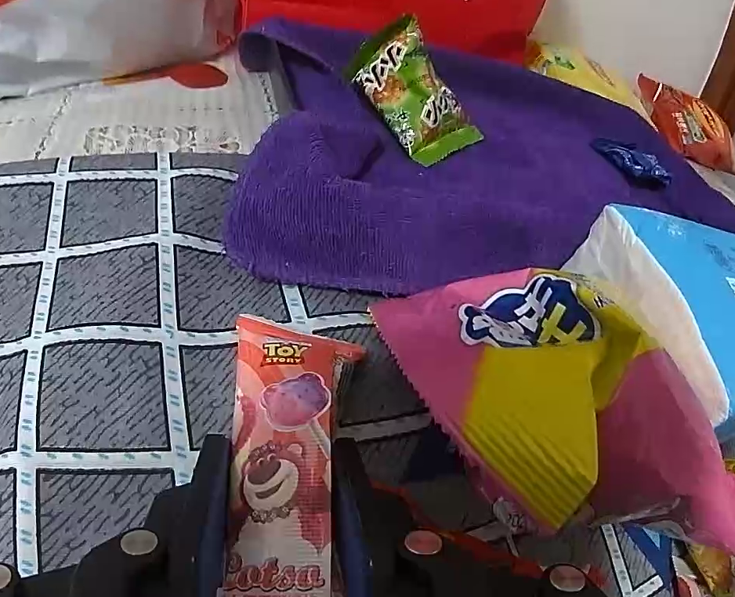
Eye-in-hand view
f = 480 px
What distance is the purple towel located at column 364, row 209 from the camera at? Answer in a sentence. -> It's roughly 0.15 m from the lens.
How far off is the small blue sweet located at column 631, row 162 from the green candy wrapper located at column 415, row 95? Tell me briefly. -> Looks like 0.20 m.
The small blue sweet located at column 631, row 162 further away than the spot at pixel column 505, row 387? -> Yes
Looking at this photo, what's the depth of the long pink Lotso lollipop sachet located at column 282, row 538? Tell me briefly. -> About 0.09 m from the camera.
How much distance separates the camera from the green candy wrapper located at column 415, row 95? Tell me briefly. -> 0.24 m, roughly.
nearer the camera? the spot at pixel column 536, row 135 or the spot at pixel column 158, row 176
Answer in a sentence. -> I'd say the spot at pixel column 158, row 176.
